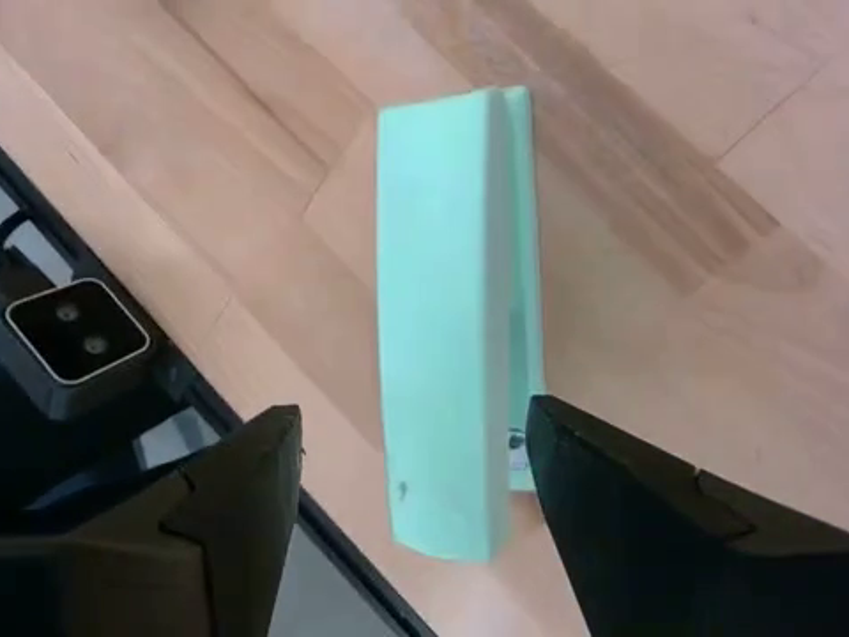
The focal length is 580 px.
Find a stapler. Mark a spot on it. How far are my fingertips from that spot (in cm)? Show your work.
Where the fingertips would meet: pixel (413, 423), depth ≈ 10.9 cm
Stapler: pixel (458, 310), depth ≈ 13.1 cm
Ahead = object depth − fingertip depth = 13.1 − 10.9 = 2.2 cm
Right of the fingertips ≈ 1.3 cm
Down from the fingertips ≈ -2.2 cm
Straight-line distance = √(ahead² + right² + down²) = √(2.2² + 1.3² + (-2.2)²) = 3.4 cm
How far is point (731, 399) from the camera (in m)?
0.149
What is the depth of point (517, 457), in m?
0.175
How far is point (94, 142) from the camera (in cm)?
23.6
